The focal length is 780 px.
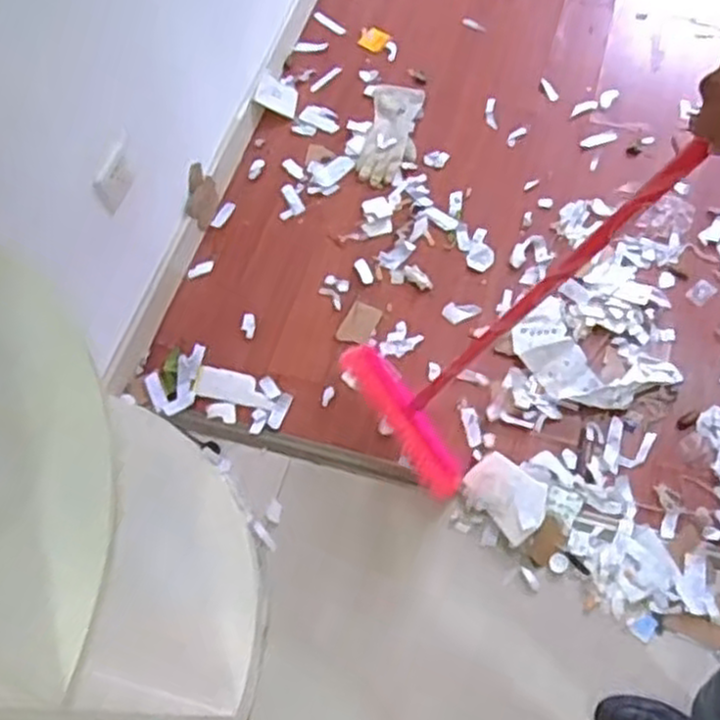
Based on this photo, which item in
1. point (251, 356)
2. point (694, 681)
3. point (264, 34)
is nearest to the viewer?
point (694, 681)

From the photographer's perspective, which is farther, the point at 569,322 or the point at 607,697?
the point at 569,322

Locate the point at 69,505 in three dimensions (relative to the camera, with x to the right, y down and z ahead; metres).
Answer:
(-0.288, 0.144, 0.811)

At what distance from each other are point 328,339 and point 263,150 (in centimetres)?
52.1

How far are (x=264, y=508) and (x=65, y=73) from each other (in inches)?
46.54

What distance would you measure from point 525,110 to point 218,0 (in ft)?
2.735

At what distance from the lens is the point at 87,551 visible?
0.787 m

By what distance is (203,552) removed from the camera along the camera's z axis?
1416 millimetres

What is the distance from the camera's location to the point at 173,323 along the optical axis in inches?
65.45

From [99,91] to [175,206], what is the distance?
32.8 centimetres

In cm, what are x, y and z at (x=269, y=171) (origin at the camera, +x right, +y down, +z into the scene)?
(-20.9, -43.9, 180.8)

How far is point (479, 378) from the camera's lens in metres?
1.536

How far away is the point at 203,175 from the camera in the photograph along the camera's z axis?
1700 mm

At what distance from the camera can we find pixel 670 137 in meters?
1.736

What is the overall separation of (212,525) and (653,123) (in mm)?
1318

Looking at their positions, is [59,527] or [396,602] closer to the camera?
[59,527]

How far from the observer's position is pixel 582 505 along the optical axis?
141.6cm

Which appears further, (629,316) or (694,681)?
(629,316)

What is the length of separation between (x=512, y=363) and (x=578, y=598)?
0.451 metres

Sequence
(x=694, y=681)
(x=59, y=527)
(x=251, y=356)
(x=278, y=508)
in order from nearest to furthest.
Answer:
(x=59, y=527), (x=694, y=681), (x=278, y=508), (x=251, y=356)

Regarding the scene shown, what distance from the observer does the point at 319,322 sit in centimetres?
163.8

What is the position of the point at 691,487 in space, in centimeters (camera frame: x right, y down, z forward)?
(60.8, 23.4, 140.5)

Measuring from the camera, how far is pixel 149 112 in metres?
1.973
